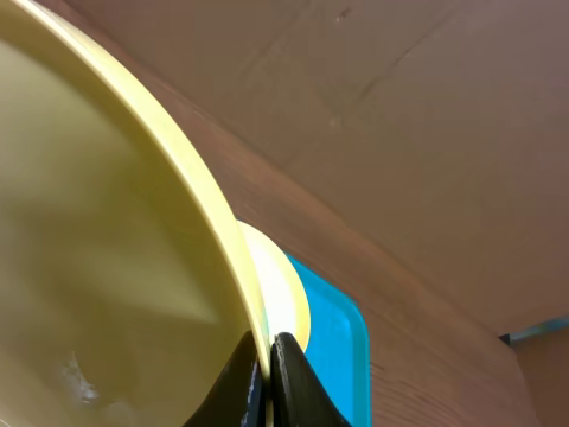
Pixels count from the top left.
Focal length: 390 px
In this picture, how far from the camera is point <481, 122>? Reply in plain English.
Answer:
57.0 cm or so.
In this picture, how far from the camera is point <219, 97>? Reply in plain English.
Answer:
57.4 cm or so.
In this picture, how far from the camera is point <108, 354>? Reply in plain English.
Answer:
12.6 cm or so.
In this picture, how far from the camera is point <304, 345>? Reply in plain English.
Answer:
43.8 cm or so.
